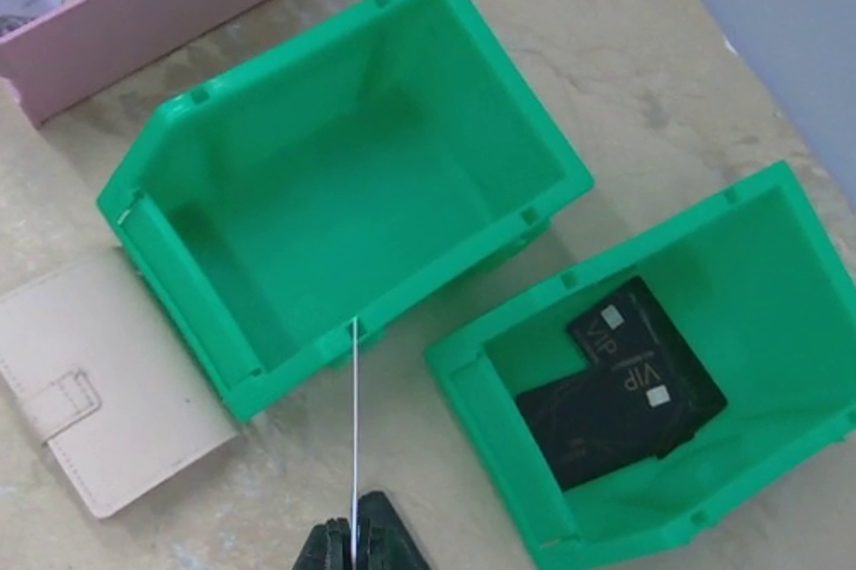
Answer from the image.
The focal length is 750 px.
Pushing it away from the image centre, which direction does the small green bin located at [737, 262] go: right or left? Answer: right
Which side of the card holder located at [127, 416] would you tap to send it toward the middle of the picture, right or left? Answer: left
